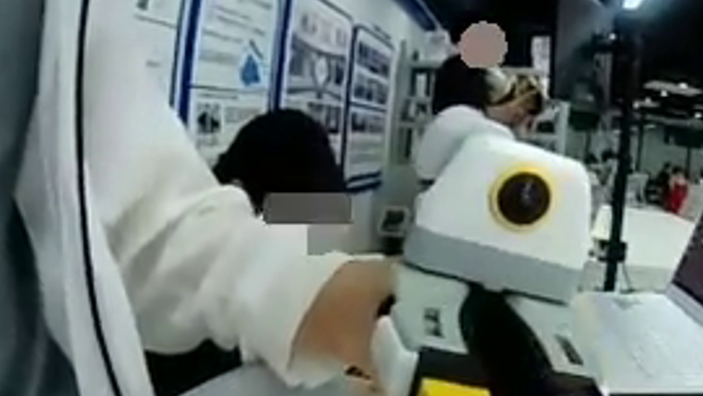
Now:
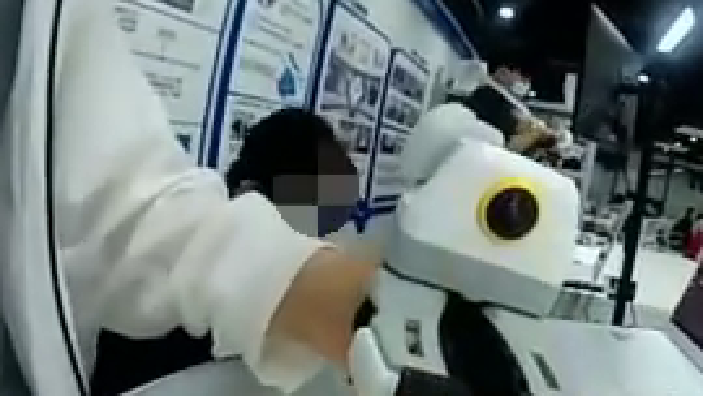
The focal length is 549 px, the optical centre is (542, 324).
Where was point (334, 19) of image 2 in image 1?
[293, 2]
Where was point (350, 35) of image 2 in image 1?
[310, 16]
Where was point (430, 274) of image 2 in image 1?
[450, 267]
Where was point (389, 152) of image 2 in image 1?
[360, 130]
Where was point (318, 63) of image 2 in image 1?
[281, 48]
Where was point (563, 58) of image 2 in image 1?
[530, 21]
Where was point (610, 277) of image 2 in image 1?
[599, 239]
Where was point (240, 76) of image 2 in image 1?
[202, 69]
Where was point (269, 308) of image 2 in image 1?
moved
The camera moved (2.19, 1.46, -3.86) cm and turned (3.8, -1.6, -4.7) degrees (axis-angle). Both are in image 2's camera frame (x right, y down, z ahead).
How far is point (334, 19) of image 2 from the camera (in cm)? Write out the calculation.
Same point in image 1: (293, 2)
Lens distortion: too large to triangulate
Estimated depth ≈ 224.3 cm
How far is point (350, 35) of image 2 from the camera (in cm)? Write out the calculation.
Same point in image 1: (310, 16)
Lens distortion: too large to triangulate
Estimated depth ≈ 243.8 cm
